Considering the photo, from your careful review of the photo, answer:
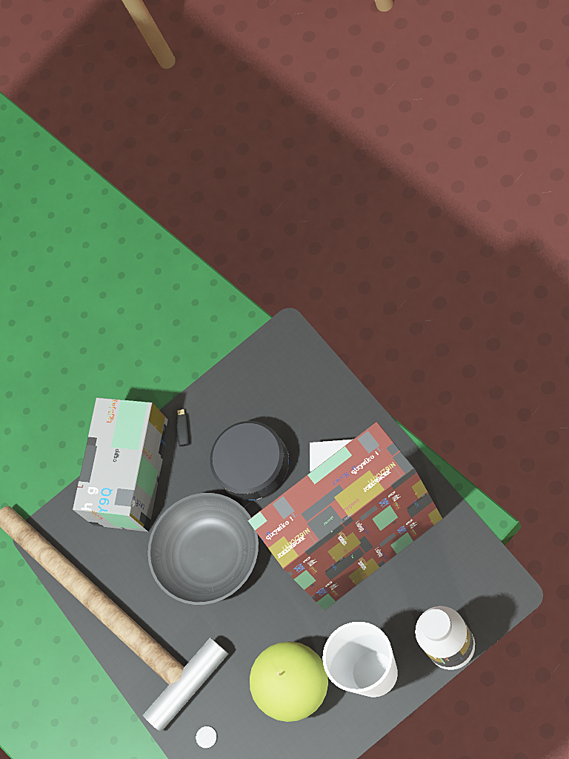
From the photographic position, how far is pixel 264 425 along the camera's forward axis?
1907 millimetres

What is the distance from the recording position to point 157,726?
1829 mm

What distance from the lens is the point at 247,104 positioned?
9.298ft

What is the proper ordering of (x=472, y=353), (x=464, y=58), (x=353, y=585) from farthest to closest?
(x=464, y=58) > (x=472, y=353) > (x=353, y=585)

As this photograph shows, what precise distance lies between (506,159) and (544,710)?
86.3 centimetres

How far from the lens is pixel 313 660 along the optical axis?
177.7cm

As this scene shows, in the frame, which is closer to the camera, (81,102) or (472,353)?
(472,353)

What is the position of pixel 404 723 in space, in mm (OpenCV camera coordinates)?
(171, 488, 2428)

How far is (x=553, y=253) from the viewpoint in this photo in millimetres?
2618

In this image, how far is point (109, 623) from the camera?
1880 mm

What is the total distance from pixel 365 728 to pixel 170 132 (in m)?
1.338

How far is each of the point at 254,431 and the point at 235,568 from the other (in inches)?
6.00

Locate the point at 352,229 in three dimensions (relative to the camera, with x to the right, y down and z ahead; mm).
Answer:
(108, -238, 2711)

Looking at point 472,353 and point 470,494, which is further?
point 472,353

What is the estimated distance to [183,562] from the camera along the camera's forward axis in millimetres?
1905

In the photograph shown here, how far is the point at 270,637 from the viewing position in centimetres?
185.7

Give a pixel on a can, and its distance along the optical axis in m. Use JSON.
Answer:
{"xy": [249, 460], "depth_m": 1.894}

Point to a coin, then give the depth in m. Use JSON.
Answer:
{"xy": [206, 737], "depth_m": 1.834}

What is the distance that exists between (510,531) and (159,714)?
425 mm
